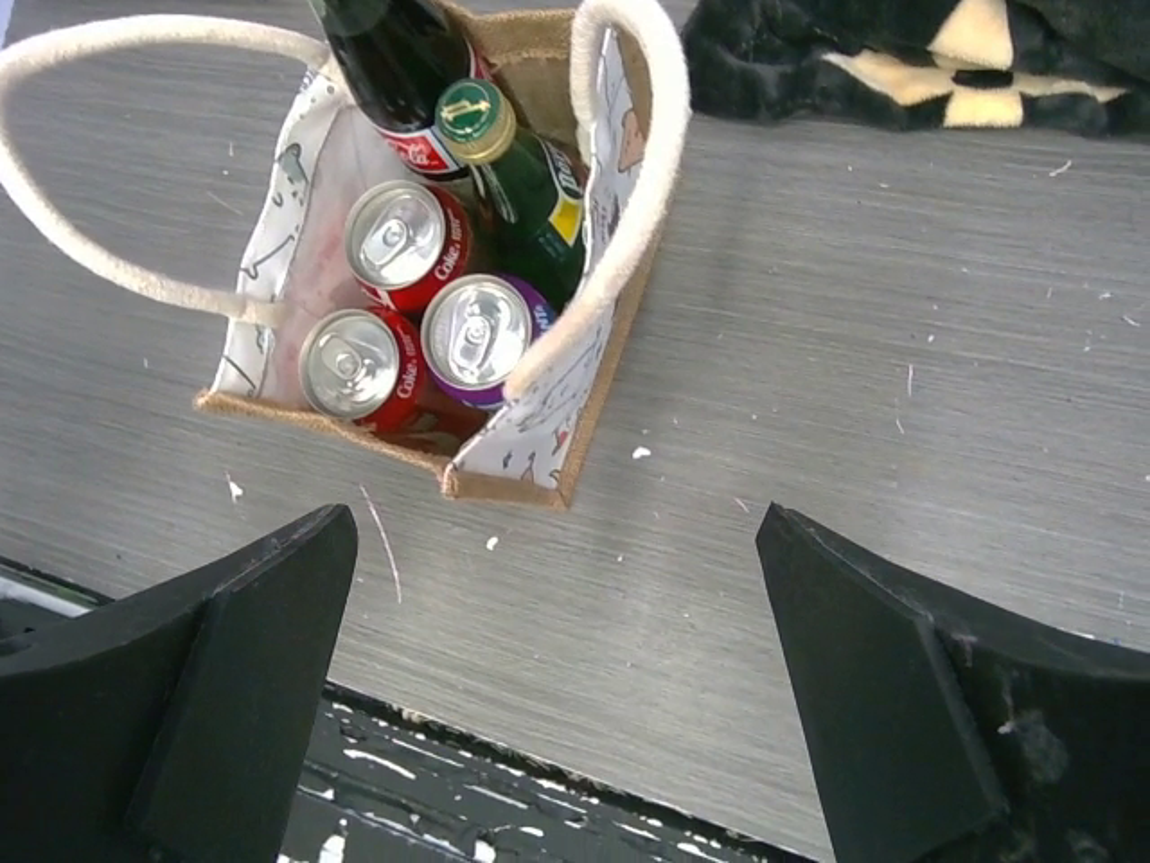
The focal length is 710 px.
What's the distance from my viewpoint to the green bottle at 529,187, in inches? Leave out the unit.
11.6
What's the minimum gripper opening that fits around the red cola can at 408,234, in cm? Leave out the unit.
6.2
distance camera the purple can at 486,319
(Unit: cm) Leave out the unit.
32.3
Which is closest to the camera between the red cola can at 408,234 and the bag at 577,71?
bag
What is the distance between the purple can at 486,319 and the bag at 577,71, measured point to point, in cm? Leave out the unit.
11.5
